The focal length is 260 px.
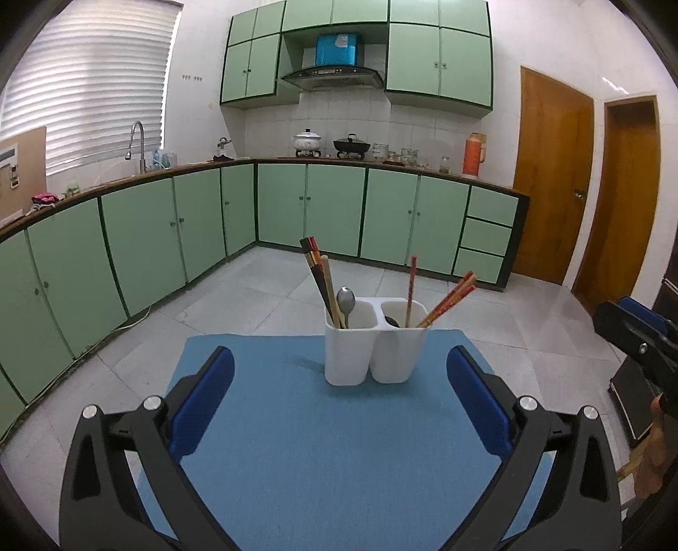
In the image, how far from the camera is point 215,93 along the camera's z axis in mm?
1769

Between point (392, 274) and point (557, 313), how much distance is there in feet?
4.742

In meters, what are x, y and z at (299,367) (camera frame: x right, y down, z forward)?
(-0.070, 0.150, 0.416)

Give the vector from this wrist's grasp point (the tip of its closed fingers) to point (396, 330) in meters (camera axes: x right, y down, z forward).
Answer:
(0.074, 0.034, 0.203)

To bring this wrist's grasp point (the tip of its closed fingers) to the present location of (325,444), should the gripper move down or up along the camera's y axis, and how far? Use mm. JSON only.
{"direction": "down", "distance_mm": 183}

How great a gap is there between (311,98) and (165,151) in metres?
1.429

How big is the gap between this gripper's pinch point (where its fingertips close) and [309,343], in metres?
0.355

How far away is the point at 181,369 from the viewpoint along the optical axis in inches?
14.57

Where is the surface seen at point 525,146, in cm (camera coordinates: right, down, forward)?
(164.5, -117.3, 166.1)

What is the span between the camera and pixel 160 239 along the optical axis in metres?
1.218

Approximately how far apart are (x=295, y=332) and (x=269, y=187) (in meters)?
1.316

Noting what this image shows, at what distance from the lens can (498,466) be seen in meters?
0.241

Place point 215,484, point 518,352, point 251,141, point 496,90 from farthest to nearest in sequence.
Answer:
point 251,141 > point 496,90 > point 518,352 > point 215,484

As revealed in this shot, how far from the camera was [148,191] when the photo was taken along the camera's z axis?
105.3 cm

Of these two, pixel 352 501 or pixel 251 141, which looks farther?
pixel 251 141

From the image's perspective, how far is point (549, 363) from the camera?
1.067m

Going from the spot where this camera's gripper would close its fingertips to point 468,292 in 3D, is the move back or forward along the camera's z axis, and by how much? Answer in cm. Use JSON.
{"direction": "forward", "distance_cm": 15.4}

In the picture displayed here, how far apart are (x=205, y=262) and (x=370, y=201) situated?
4.107 feet

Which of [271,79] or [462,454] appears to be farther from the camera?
[271,79]

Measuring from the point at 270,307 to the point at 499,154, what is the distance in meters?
2.218

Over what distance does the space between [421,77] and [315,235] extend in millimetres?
1508

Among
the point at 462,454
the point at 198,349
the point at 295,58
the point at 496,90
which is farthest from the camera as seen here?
the point at 295,58

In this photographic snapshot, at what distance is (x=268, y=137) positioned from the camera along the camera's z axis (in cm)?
236.4

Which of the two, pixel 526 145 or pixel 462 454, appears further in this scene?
pixel 526 145

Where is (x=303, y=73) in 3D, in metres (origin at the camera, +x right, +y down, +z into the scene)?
(-0.298, -1.618, 1.577)

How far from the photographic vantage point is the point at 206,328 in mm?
1219

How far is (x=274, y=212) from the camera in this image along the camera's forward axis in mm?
2106
